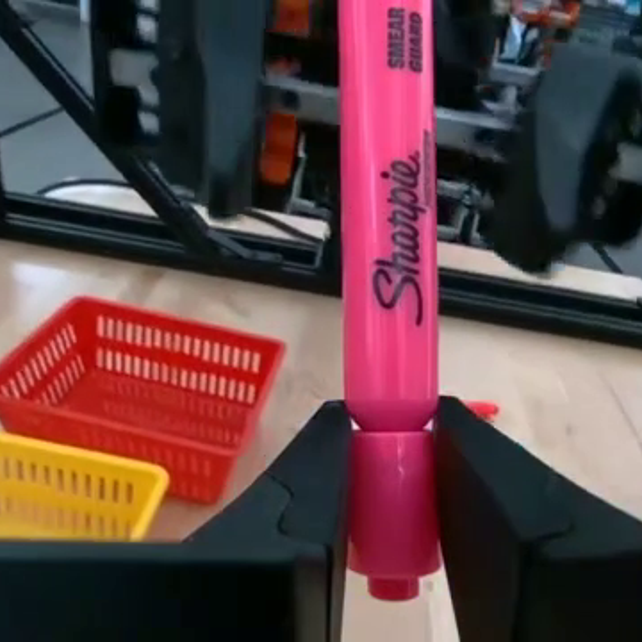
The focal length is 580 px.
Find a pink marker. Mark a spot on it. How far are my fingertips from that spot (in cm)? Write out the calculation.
Where the fingertips would meet: at (383, 422), depth ≈ 10.9 cm
Pink marker: at (387, 148), depth ≈ 10.1 cm
Forward = object depth − fingertip depth = 10.1 − 10.9 = -0.8 cm
Right of the fingertips ≈ 0.0 cm
Down from the fingertips ≈ -4.9 cm
Distance = √(forward² + right² + down²) = √((-0.8)² + 0.0² + (-4.9)²) = 5.0 cm
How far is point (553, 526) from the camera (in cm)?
6.1
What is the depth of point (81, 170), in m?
2.89
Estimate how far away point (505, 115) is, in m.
0.18
